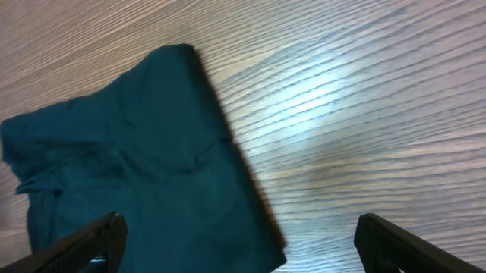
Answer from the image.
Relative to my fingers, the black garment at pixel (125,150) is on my left.
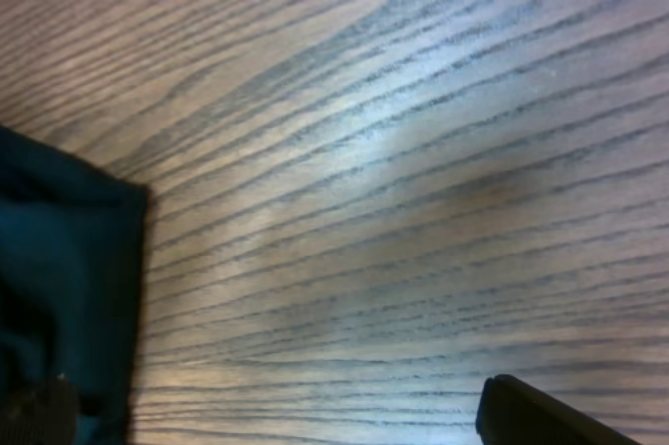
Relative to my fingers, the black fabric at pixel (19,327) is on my left.
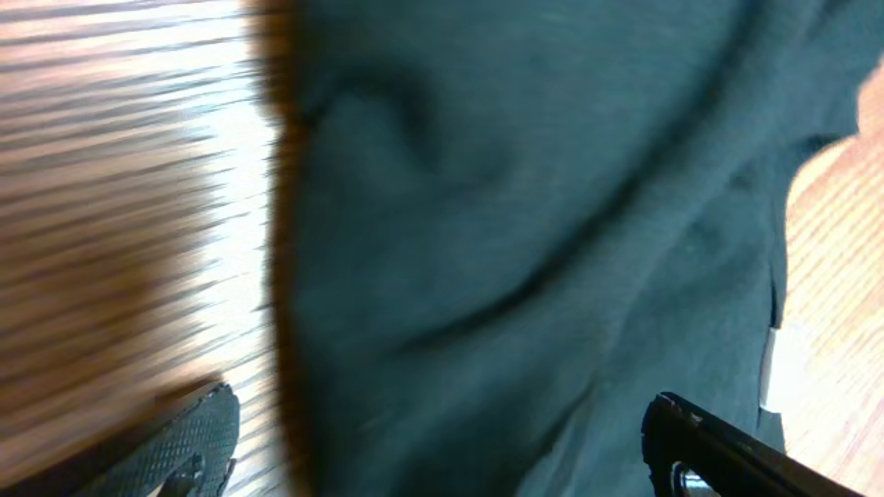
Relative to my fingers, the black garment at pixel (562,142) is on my right.
